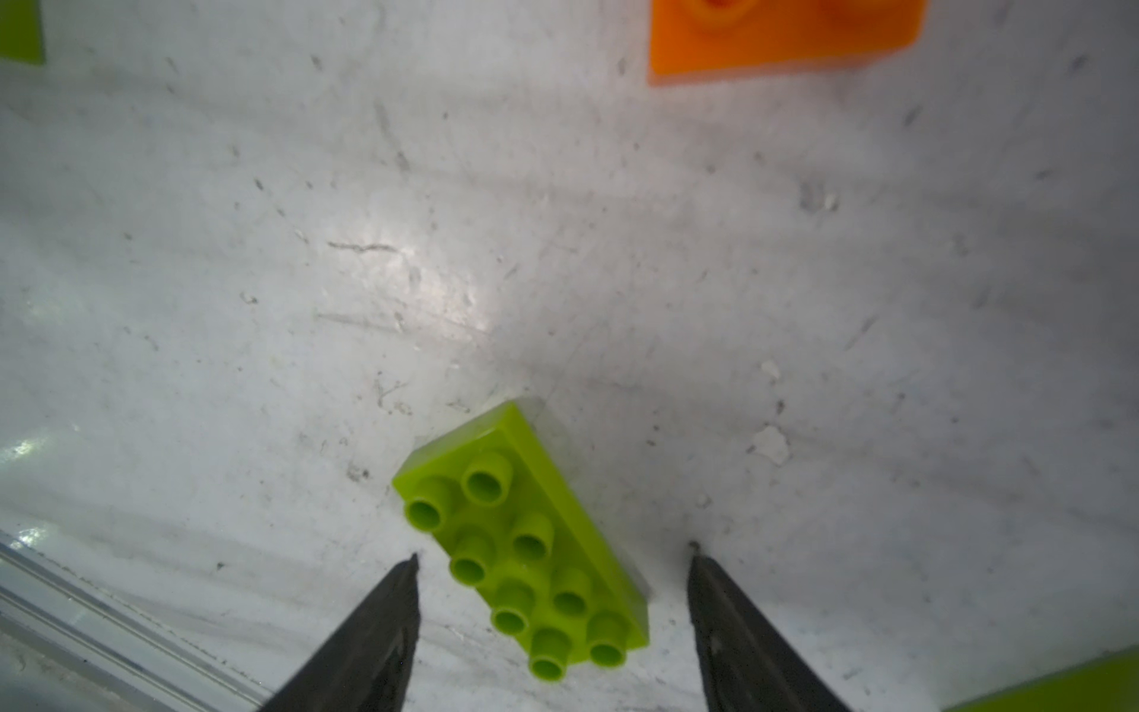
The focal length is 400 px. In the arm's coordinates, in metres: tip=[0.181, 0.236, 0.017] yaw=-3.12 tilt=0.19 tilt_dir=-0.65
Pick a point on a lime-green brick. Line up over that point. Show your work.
Lime-green brick: at (480, 485)
Spot straight below the gripper: (561, 584)
Error right in the picture ~ -0.015 m
Error up in the picture ~ 0.029 m
Picture right, in the arm's axes = (cos(yaw), sin(yaw)) = (cos(-3.12), sin(-3.12)) = (-1.000, -0.022)
Picture up, in the arm's axes = (-sin(yaw), cos(yaw)) = (0.022, -1.000)
Move = error right * picture right + error up * picture up = -0.015 * (-1.000, -0.022) + 0.029 * (0.022, -1.000) = (0.016, -0.029) m
New position = tip + move = (0.181, 0.236) + (0.016, -0.029) = (0.197, 0.207) m
Length of the move = sqrt(0.016**2 + (-0.029)**2) = 0.033 m
Already lined up (within 0.02 m)? 0.033 >= 0.02, so no
